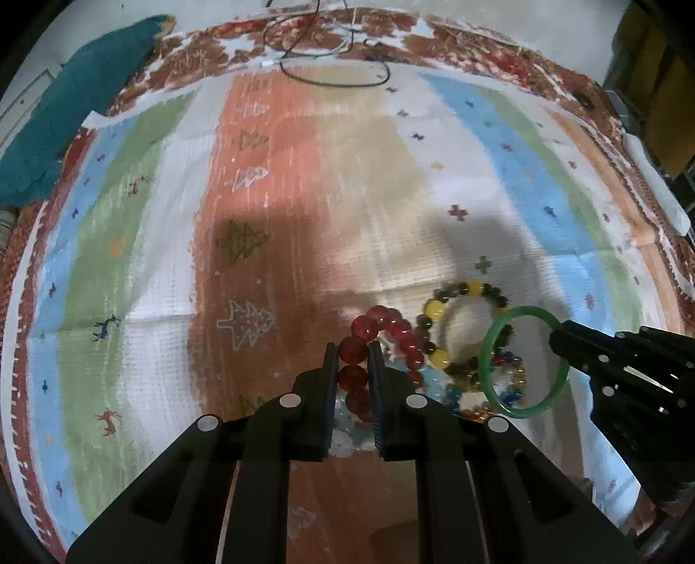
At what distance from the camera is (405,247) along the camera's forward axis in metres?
0.21

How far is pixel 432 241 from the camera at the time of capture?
0.21 meters

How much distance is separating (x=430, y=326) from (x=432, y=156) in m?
0.18

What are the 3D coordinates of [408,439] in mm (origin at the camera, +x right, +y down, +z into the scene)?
(15, 41, 63)

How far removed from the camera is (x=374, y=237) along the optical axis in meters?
0.21

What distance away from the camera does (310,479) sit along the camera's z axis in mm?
131

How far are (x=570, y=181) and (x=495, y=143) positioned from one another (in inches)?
5.87

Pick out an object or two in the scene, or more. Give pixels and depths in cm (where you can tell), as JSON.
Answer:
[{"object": "striped cloth", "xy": [478, 129], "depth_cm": 29.3}, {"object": "teal cloth", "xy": [87, 100]}, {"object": "black cable", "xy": [335, 85]}, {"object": "red bead bracelet", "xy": [365, 326]}, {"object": "green bangle", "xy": [488, 352]}]

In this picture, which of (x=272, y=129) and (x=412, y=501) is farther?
(x=272, y=129)

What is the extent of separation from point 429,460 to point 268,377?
12.9 cm

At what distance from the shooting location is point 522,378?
6.71 inches

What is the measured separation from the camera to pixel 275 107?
26.6 centimetres

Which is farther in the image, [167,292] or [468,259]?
[468,259]

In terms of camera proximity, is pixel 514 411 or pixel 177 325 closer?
pixel 514 411

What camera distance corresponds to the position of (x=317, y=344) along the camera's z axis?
0.17m

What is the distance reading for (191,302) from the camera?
168mm

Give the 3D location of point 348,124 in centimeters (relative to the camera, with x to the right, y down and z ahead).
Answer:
(-0.4, -18.3, 26.2)

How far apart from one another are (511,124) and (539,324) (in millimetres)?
347
